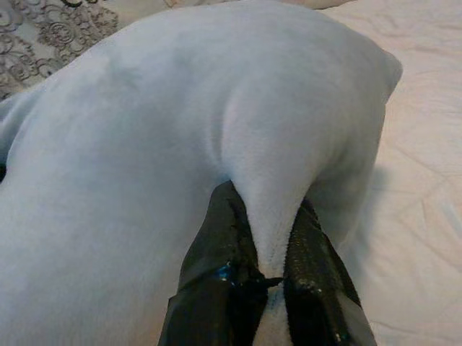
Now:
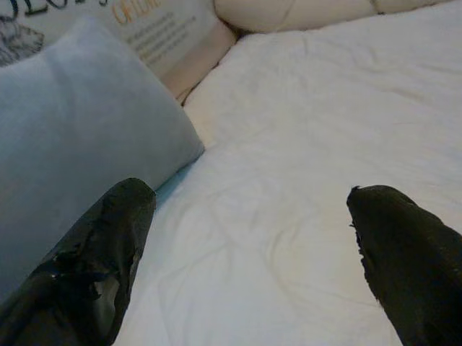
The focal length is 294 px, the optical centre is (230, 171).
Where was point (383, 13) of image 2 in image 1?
out of view
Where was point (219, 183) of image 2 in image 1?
hidden
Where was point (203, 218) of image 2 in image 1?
hidden
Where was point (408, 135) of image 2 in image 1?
[428, 81]
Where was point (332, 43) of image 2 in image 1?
[352, 16]
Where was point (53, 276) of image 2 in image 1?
on the gripper
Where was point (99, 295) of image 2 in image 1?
on the gripper
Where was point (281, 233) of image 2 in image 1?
hidden
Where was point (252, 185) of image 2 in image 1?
hidden
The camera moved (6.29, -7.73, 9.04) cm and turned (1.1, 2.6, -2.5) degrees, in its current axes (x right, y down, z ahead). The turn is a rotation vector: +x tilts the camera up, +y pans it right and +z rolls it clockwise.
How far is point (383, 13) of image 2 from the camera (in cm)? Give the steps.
In image 1: out of view, so can't triangulate
Estimated depth ≈ 87.6 cm
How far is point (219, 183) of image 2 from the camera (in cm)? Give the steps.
In image 1: hidden, so can't triangulate
Estimated depth ≈ 41.6 cm
